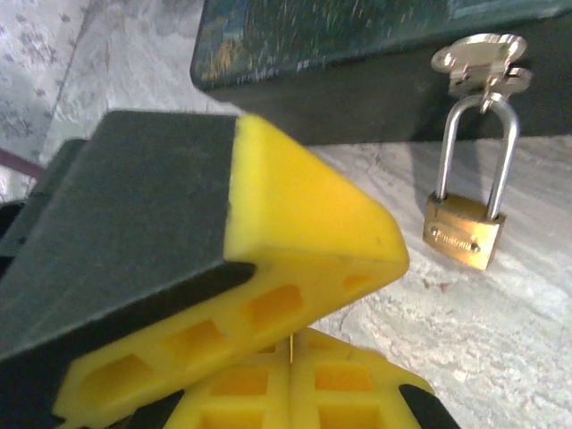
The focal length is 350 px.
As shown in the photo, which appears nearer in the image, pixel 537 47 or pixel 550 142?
pixel 537 47

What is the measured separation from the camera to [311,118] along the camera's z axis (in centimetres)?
17.3

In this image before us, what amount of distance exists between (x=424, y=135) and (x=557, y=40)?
8.1cm

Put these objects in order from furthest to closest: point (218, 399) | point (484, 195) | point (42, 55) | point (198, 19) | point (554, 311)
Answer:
point (42, 55) > point (198, 19) > point (484, 195) > point (554, 311) > point (218, 399)

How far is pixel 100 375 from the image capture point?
2.02 inches

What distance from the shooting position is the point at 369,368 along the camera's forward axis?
0.07 meters

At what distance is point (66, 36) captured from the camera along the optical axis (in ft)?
1.65

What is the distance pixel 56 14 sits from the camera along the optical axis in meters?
0.49

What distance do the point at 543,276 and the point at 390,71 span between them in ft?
0.35

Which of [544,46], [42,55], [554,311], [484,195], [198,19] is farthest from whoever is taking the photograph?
[42,55]

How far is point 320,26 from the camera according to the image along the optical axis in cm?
12.3

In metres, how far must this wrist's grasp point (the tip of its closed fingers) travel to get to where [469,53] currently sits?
0.10

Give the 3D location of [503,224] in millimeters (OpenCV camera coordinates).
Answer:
(87, 4, 139)

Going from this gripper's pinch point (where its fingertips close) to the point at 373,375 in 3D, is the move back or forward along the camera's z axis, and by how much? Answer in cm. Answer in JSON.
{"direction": "back", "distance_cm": 2.7}

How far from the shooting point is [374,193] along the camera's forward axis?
0.636 feet

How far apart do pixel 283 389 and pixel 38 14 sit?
614 millimetres

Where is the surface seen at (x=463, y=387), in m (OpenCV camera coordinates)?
(0.077, 0.076, 0.152)

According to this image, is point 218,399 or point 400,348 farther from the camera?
point 400,348

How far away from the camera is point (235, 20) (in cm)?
15.3

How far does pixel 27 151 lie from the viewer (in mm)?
512

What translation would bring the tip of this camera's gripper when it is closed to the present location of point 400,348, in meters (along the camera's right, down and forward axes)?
(0.055, 0.030, 0.077)

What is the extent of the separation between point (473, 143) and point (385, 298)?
88 millimetres

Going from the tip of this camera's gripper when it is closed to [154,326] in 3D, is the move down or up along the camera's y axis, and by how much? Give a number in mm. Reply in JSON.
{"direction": "up", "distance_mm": 21}

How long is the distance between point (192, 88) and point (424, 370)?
28.4 centimetres

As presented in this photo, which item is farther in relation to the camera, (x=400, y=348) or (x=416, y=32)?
(x=400, y=348)

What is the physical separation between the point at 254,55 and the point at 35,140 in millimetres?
523

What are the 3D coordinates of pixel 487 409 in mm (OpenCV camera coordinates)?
(84, 83, 146)
